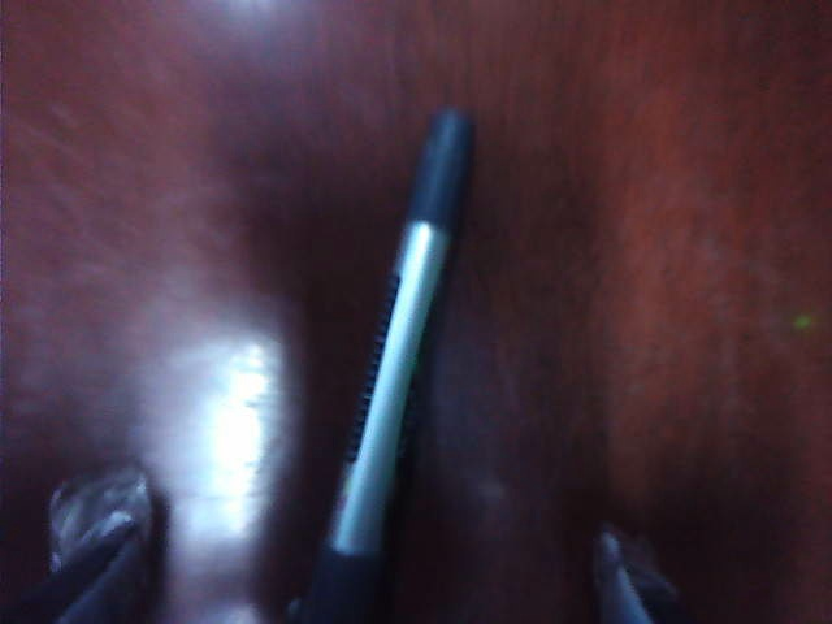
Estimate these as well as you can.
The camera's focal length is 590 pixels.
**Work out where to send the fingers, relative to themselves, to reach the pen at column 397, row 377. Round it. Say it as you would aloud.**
right: zero centimetres; up: two centimetres; forward: two centimetres

